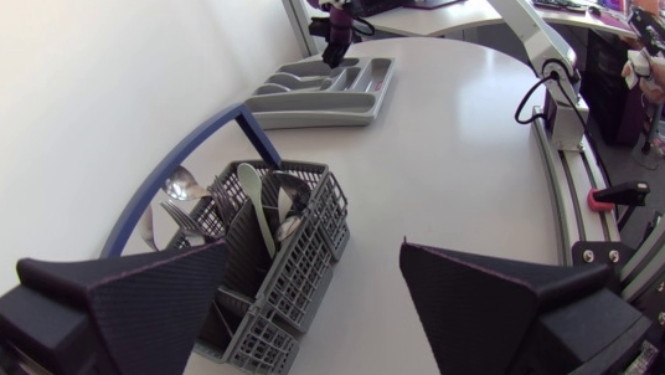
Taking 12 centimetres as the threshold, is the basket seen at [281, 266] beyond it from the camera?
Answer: Yep.
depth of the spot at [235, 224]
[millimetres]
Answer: 274 millimetres.
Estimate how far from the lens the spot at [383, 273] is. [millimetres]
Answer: 318 millimetres.
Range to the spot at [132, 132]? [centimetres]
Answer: 61.0 centimetres.
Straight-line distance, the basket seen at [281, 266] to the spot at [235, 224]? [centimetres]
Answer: 7.8 centimetres.
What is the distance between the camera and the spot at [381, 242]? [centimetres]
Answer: 34.9 centimetres.
